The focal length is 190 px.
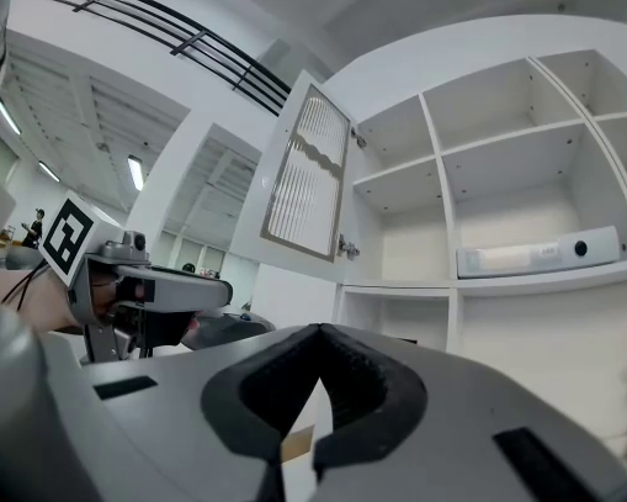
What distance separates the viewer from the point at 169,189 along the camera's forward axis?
3.359 feet

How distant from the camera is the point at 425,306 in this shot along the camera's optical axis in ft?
1.67

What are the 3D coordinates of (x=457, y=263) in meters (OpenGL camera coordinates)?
(0.273, -0.029, -0.299)

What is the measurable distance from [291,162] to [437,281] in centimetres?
41.3

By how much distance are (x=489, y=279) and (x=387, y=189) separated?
15.62 inches

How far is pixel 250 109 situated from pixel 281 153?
1612 mm

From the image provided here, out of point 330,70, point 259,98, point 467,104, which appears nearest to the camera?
point 467,104

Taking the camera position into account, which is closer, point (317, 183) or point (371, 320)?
point (317, 183)

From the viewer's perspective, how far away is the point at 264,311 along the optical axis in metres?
1.19

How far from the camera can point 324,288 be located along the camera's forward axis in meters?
0.86

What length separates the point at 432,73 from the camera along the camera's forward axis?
67.8 centimetres

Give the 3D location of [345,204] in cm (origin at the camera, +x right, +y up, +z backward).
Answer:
(9.4, 13.8, -53.0)

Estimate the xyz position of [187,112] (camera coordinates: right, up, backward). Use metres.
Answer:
(-1.021, 1.055, -1.092)

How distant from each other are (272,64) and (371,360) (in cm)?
400.6

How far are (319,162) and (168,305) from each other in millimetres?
467

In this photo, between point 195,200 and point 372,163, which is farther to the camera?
point 195,200

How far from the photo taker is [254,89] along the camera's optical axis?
1751 mm

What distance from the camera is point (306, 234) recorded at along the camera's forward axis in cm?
42.5

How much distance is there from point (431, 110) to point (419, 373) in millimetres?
797

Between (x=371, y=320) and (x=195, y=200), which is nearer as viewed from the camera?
(x=371, y=320)

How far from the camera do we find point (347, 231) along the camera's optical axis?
0.53 meters

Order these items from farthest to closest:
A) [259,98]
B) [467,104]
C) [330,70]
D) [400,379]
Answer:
[330,70] → [259,98] → [467,104] → [400,379]

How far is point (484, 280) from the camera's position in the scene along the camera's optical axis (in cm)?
25.5
